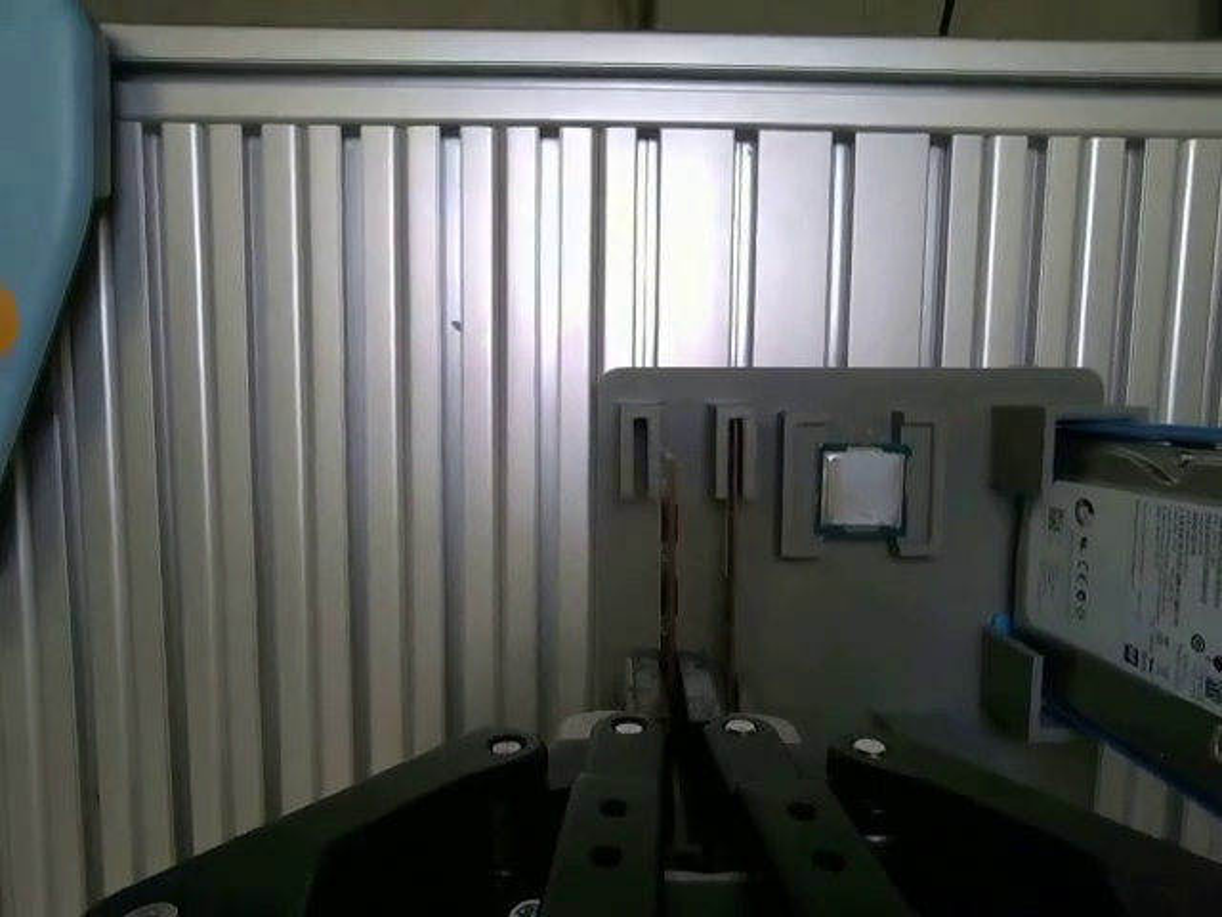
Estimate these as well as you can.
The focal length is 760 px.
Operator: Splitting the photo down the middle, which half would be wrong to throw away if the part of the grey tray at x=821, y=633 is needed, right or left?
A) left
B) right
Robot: B
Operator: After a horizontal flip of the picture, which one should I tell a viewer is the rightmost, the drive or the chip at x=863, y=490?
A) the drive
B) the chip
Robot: B
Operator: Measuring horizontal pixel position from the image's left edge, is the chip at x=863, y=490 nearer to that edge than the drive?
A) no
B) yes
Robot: B
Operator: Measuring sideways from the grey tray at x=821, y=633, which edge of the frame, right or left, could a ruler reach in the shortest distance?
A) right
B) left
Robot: A
